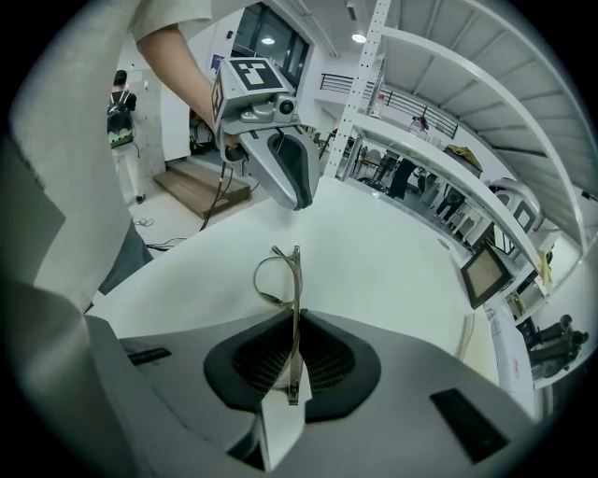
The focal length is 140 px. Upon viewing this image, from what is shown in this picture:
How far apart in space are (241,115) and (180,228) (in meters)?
1.56

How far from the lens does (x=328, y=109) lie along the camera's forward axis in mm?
4289

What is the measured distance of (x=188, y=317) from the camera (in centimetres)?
9.6

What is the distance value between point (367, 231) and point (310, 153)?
197 millimetres

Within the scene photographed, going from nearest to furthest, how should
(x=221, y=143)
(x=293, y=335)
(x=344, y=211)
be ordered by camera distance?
(x=293, y=335) → (x=221, y=143) → (x=344, y=211)

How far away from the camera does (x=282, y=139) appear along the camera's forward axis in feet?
0.49

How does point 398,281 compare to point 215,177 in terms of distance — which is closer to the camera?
point 398,281

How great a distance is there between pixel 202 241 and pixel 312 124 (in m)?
6.54

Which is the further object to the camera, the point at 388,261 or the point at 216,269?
the point at 388,261

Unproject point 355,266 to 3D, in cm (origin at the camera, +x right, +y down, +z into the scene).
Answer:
(8.1, 4.1, 19.3)

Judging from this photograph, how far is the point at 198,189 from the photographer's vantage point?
1.60m

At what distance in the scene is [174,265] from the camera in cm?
12.9

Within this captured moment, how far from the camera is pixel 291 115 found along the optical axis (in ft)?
0.46

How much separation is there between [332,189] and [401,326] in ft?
1.32

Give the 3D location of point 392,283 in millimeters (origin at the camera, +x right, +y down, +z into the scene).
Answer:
(139, 68, 182)

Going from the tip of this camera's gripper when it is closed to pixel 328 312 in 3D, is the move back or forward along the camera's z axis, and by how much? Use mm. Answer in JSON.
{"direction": "forward", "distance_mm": 27}

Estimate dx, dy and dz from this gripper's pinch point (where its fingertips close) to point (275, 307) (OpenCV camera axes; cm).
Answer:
(-1.6, 1.4, 1.9)

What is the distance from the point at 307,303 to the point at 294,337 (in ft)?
0.14

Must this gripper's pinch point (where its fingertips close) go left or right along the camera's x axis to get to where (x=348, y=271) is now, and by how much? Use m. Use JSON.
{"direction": "right", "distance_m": 0.075}

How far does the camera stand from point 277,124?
0.14 m

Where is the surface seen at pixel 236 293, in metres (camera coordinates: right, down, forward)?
(-0.061, 0.055, 0.128)

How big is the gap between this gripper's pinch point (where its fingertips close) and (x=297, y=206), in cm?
9.3

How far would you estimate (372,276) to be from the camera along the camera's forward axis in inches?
7.26

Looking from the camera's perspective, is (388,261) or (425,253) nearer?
(388,261)

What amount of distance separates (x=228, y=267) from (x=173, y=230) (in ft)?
5.10

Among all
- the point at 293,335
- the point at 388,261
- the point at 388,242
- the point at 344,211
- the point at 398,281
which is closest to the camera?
the point at 293,335

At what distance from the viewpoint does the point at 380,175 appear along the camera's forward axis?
2847 millimetres
